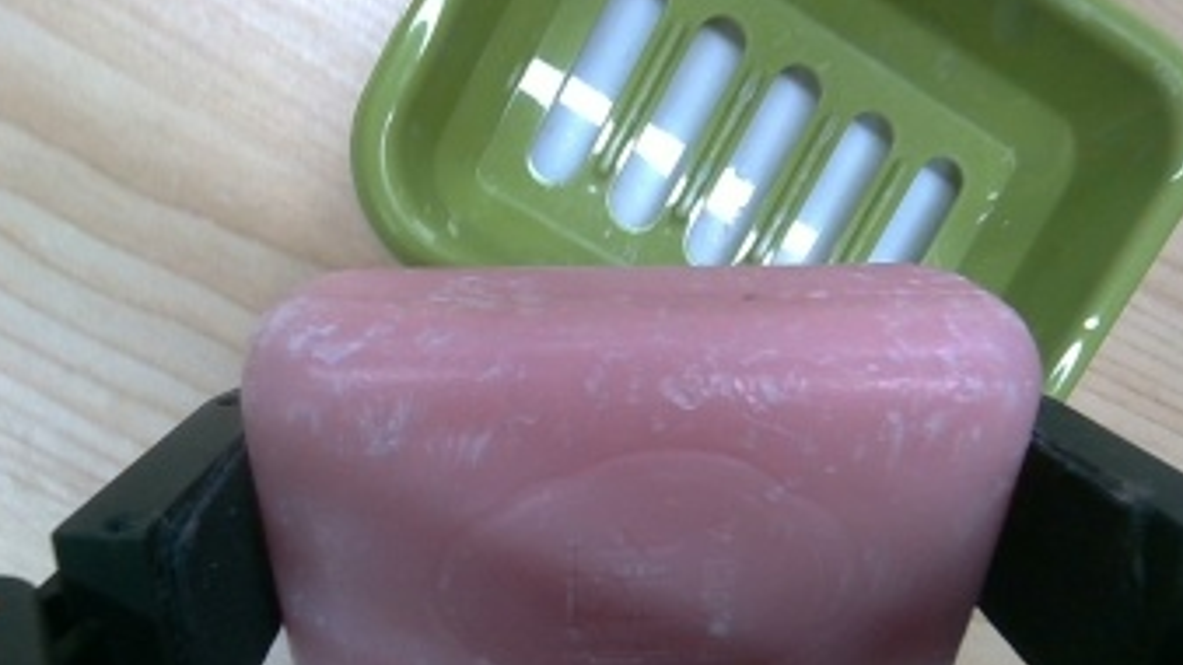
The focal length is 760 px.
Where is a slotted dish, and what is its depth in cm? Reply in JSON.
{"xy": [820, 117], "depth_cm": 14.6}
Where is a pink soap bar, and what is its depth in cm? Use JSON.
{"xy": [645, 498], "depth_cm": 6.7}
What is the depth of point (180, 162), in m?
0.144
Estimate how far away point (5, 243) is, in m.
0.146
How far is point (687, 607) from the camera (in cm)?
7.3
